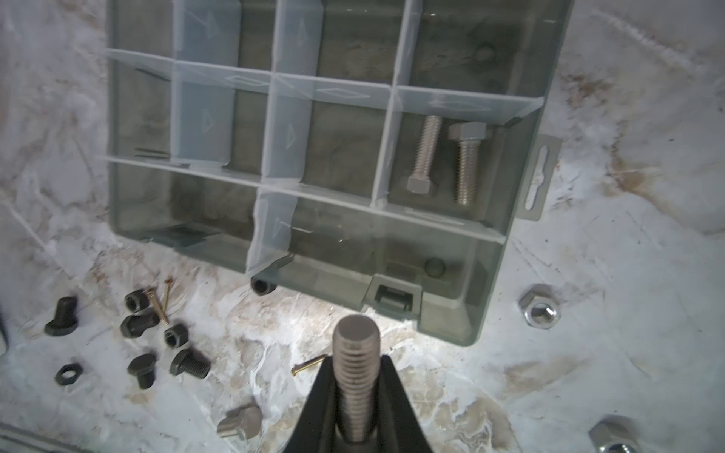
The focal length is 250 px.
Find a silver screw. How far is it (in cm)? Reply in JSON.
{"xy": [356, 341], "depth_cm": 8.0}
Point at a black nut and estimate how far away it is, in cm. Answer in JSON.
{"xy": [68, 373], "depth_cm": 33.4}
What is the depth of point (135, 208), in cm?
22.9
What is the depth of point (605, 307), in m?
0.173
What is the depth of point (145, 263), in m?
0.279
